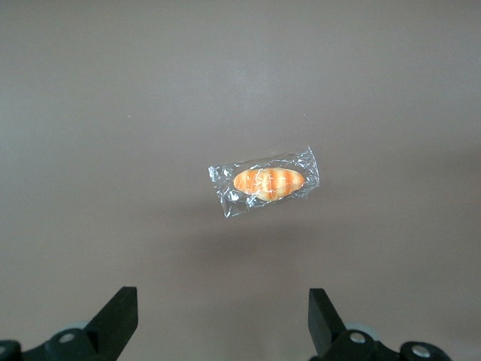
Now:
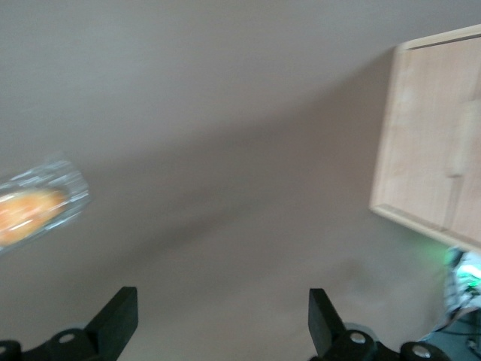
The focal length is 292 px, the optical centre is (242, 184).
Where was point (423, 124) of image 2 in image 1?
out of view
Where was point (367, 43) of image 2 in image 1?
out of view
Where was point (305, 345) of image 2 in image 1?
out of view
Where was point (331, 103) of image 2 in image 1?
out of view
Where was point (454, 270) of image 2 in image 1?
out of view
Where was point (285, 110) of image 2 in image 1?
out of view
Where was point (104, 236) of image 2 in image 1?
[323, 214]
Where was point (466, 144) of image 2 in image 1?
out of view
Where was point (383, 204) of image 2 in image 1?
out of view
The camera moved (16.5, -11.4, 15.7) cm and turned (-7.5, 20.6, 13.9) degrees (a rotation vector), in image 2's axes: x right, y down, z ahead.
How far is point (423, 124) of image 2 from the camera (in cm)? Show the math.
In image 1: out of view, so can't triangulate
Depth by eye: about 51.8 cm
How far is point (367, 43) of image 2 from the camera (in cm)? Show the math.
In image 1: out of view, so can't triangulate
Depth by eye: about 52.4 cm
